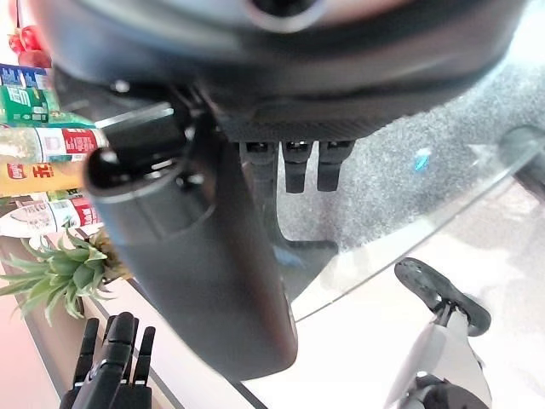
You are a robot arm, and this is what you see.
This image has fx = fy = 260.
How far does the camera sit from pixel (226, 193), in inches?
2.2 in

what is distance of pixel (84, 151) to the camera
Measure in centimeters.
42.5 cm

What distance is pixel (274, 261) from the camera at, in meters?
0.078 m

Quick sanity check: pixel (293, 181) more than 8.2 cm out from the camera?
yes

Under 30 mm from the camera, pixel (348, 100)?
no

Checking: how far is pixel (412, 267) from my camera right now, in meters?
0.562 m

